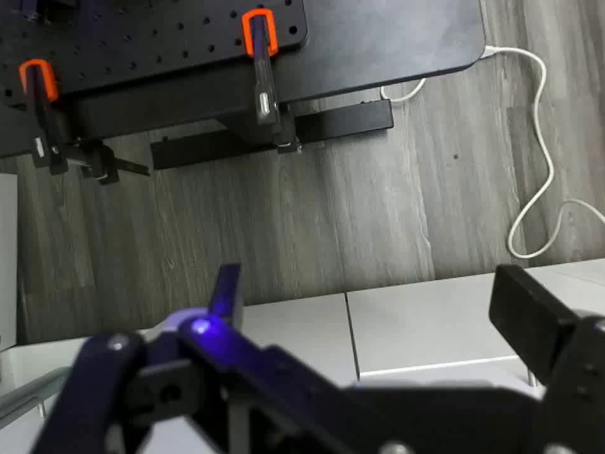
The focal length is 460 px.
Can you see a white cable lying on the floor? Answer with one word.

Yes

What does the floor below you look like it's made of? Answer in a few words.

Grey wood or wood-look planks

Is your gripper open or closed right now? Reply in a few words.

It's open

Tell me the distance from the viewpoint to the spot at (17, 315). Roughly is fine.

5 ft

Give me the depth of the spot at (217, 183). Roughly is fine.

4 ft

